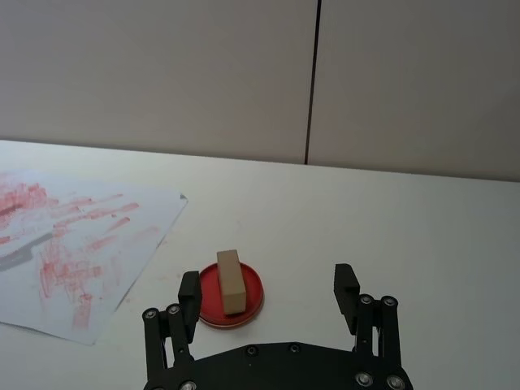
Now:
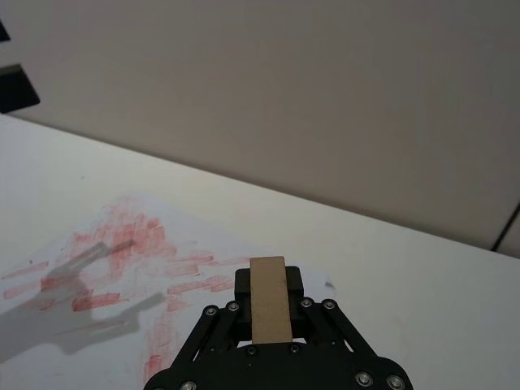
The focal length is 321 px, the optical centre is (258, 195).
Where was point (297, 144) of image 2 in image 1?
[149, 105]
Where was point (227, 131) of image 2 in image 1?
[90, 104]
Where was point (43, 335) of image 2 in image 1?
out of view
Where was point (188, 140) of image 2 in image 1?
[57, 119]
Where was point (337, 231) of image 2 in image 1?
[191, 166]
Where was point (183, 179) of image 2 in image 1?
[58, 153]
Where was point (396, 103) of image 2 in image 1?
[206, 61]
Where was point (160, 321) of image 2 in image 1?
[49, 244]
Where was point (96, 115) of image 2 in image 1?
out of view
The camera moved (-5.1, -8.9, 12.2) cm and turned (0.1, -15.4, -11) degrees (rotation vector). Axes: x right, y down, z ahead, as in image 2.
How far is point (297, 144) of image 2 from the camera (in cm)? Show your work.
Same point in image 1: (149, 105)
Lens distortion: small
Corrected for the turn = (149, 105) rotated by (-0.1, 15.4, 11) degrees = (257, 99)
Shift in y = 99 - 144 = -45 px
Pixels from centre = 99 - 195 = -96 px
Depth = (focal length * move down - pixels from centre * move ahead) / shift = (321 * (-8.9) - (-96) * 12.2) / (-45) = (-2856.9 - (-1171.2)) / (-45) = -1685.7 / (-45) = 37.5 cm
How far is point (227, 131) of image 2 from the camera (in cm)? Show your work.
Same point in image 1: (90, 104)
Lens distortion: small
Corrected for the turn = (90, 104) rotated by (-0.1, 15.4, 11) degrees = (206, 93)
Shift in y = 93 - 131 = -38 px
Pixels from centre = 93 - 195 = -102 px
Depth = (focal length * move down - pixels from centre * move ahead) / shift = (321 * (-8.9) - (-102) * 12.2) / (-38) = (-2856.9 - (-1244.4)) / (-38) = -1612.5 / (-38) = 42.4 cm
